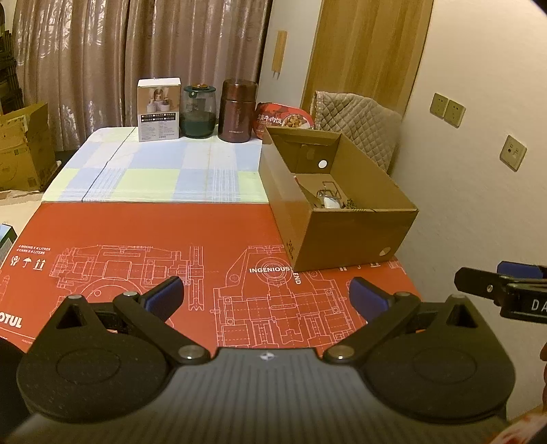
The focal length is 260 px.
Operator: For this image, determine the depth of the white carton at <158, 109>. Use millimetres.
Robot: 667 mm
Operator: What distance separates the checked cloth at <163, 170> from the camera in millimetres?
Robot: 601 mm
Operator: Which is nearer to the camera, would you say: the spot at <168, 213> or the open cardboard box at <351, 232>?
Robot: the open cardboard box at <351, 232>
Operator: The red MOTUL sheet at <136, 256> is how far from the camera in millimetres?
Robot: 386 mm
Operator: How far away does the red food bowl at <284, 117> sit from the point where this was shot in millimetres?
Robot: 787 mm
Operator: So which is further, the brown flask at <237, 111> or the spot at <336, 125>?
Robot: the spot at <336, 125>
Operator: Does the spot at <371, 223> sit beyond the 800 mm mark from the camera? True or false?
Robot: false
